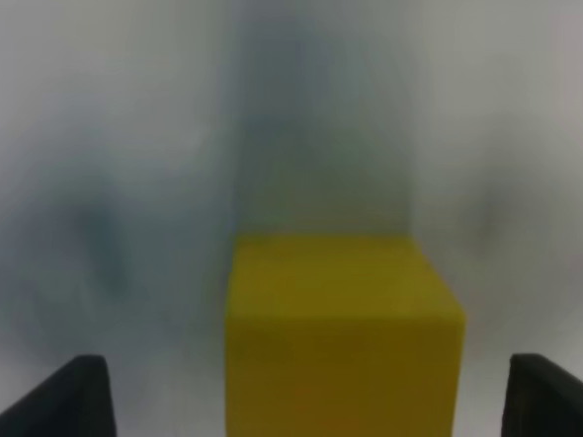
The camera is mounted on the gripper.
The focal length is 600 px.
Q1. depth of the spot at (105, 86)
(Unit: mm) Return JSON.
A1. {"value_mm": 148}

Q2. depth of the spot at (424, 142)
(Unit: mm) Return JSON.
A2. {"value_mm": 155}

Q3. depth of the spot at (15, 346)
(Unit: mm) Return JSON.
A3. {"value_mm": 168}

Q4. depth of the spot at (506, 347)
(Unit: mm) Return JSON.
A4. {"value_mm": 175}

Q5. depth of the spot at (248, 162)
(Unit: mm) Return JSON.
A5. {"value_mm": 155}

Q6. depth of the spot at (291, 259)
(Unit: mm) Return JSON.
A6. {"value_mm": 148}

